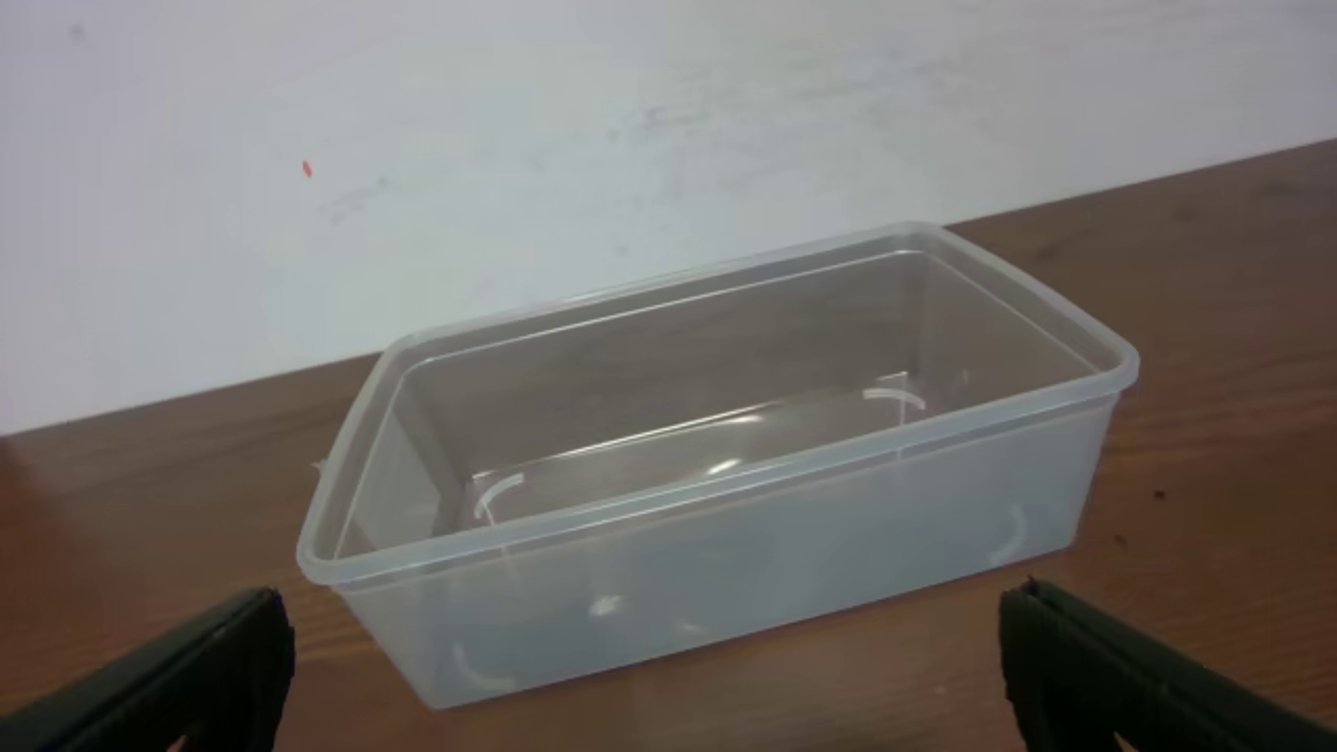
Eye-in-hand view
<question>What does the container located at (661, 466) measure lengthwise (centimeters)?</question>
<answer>31.8 centimetres</answer>
